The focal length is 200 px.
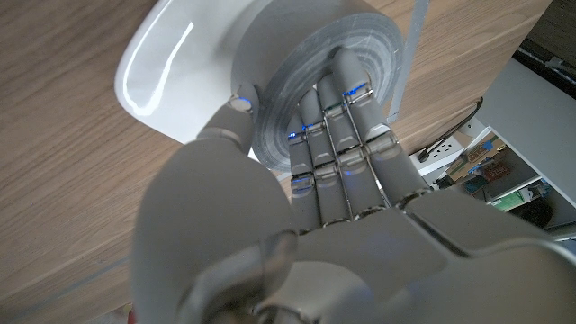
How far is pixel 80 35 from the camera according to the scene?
0.449 feet

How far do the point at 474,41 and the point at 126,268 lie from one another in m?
0.749

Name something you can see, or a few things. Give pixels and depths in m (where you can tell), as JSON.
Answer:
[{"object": "tape", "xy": [365, 45]}, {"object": "plate", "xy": [166, 67], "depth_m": 0.166}]

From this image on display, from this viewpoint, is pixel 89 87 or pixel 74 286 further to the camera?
pixel 74 286

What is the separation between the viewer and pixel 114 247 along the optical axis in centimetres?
36.4

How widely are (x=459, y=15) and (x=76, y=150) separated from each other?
44.1 centimetres

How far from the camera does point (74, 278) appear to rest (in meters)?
0.401

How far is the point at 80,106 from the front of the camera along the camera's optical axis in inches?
6.70

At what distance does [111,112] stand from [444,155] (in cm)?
64.3

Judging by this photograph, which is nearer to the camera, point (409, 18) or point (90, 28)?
point (90, 28)

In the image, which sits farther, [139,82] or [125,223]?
[125,223]

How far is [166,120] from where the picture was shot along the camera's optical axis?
202mm

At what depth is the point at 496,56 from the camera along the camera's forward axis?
325mm

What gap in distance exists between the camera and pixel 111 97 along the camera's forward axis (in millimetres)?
173

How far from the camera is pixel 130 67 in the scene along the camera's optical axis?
0.510 feet

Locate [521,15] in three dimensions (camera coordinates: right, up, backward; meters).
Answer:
(0.318, 0.196, -0.273)

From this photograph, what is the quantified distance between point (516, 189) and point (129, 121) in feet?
7.112

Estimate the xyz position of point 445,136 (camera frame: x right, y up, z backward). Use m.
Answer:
(0.366, 0.077, -0.467)
